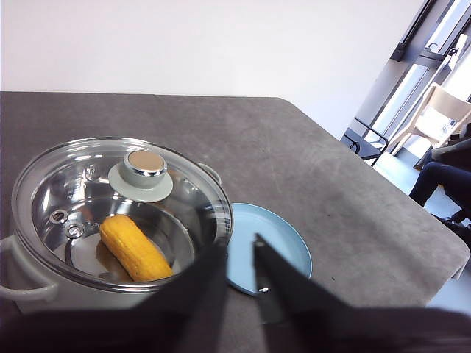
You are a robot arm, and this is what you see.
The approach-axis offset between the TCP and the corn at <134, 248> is 0.228m.
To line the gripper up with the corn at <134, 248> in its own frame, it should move 0.127m to the left and 0.147m down.
